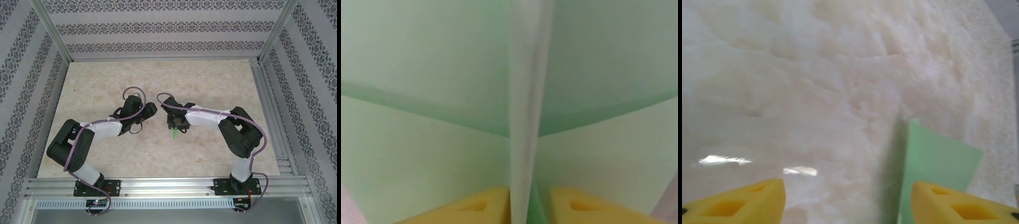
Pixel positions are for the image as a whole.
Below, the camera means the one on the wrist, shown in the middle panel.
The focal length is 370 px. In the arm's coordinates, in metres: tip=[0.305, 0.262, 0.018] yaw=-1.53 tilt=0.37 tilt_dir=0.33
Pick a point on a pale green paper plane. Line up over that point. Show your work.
Pale green paper plane: pixel (424, 22)
Where the gripper would land: (530, 203)
Offset right in the image: about -0.028 m
Offset up in the image: about 0.045 m
Image right, in the arm's axes = (cos(yaw), sin(yaw)) = (cos(-1.53), sin(-1.53)) = (0.041, -0.999)
Image up, in the arm's axes = (-sin(yaw), cos(yaw)) = (0.999, 0.041)
Move = offset right * image right + offset up * image up = -0.028 * (0.041, -0.999) + 0.045 * (0.999, 0.041) = (0.044, 0.030) m
New position = tip + move = (0.305, 0.262) + (0.044, 0.030) = (0.349, 0.292) m
Distance to move = sqrt(0.044^2 + 0.030^2) = 0.053 m
Lined up to begin with (within 0.02 m)? 0.053 >= 0.02, so no
